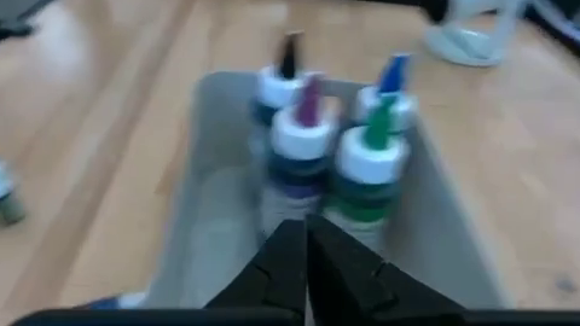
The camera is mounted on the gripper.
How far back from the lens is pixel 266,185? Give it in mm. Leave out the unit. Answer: 237
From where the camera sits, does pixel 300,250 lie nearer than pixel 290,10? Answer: yes
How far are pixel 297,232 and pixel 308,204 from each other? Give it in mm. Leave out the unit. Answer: 142
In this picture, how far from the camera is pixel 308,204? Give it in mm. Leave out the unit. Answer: 232
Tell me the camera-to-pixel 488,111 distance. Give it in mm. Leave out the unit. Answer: 414
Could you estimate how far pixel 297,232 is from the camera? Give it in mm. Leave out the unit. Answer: 91
